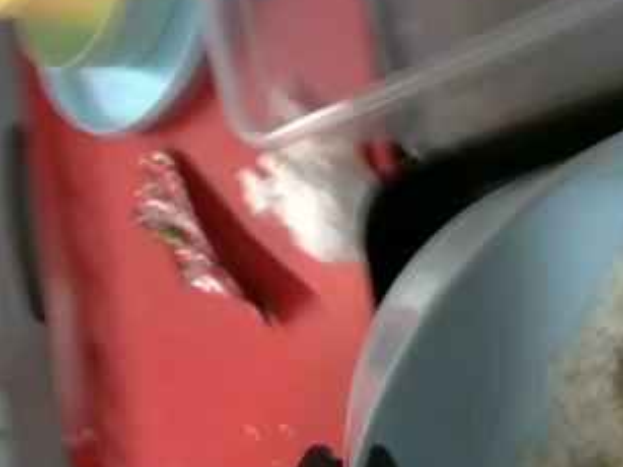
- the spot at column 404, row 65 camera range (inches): 11.3
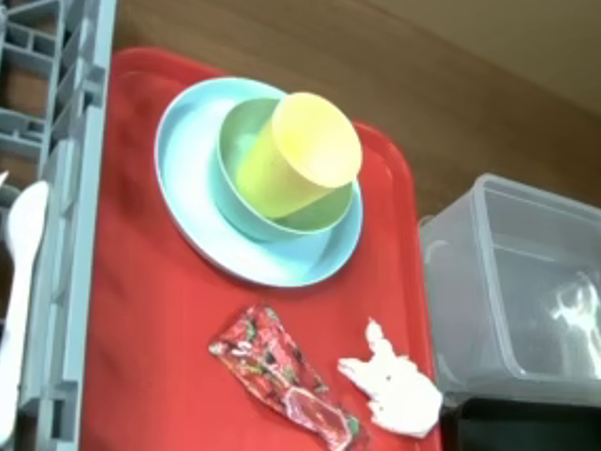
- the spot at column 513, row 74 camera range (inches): 34.1
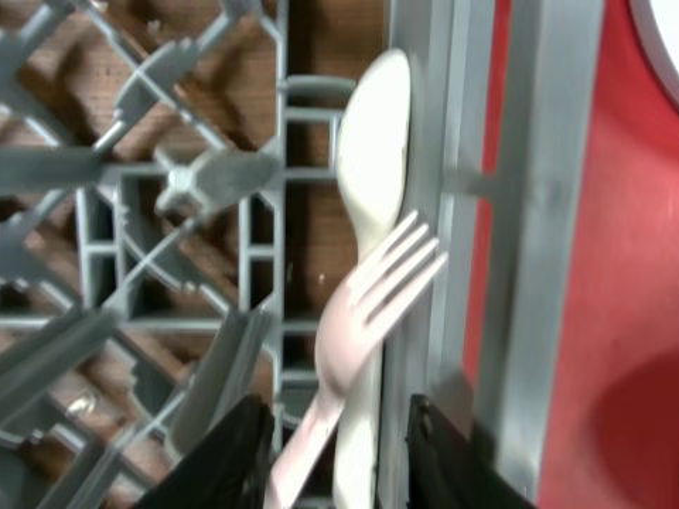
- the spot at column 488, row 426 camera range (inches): 3.1
